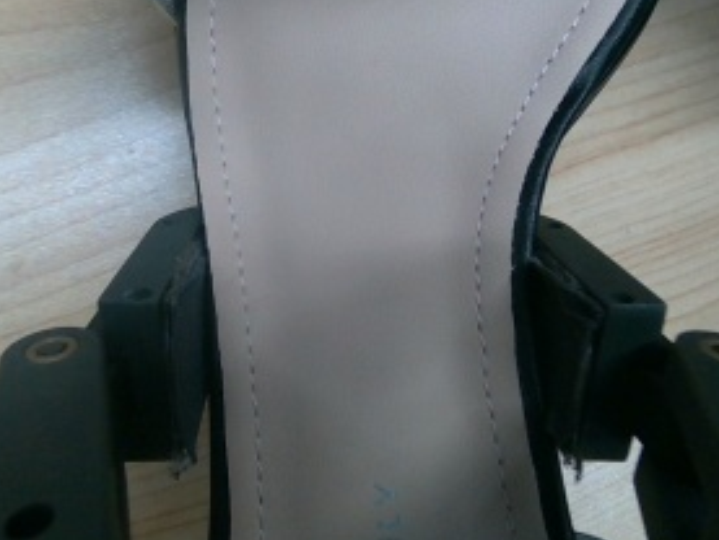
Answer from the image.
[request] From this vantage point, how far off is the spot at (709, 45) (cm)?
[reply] 16.6 cm
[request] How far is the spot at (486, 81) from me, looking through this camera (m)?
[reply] 0.089 m
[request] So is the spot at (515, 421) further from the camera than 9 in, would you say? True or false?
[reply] false
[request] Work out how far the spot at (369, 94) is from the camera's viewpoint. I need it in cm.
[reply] 8.9 cm
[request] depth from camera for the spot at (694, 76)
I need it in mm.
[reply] 165 mm
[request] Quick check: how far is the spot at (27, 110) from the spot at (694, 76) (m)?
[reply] 0.176 m
